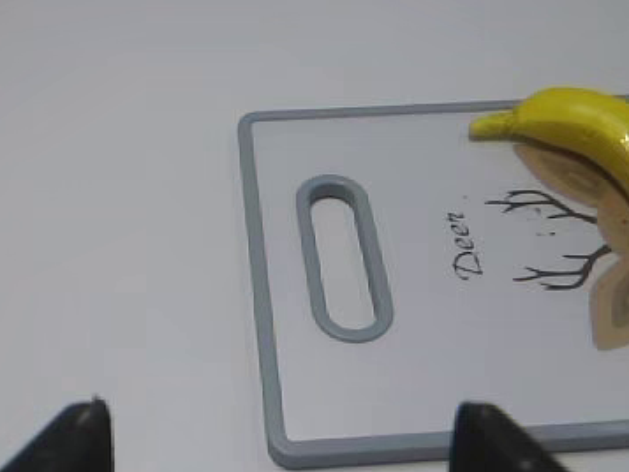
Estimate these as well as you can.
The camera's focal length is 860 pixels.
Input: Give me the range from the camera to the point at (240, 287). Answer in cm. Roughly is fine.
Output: 43 centimetres.
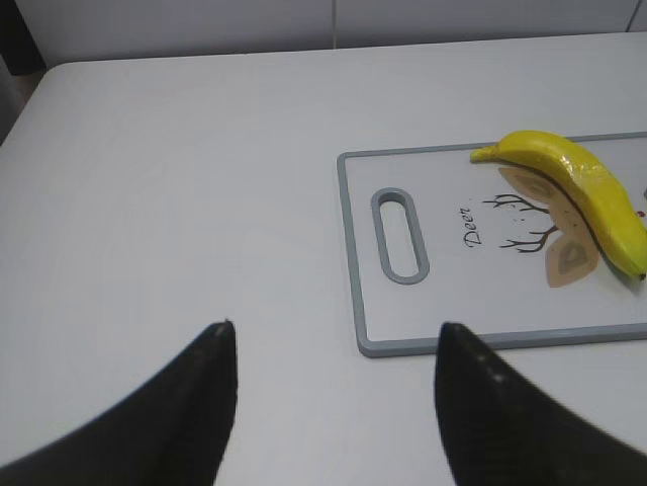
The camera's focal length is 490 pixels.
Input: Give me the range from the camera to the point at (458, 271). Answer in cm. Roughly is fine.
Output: 41 centimetres.
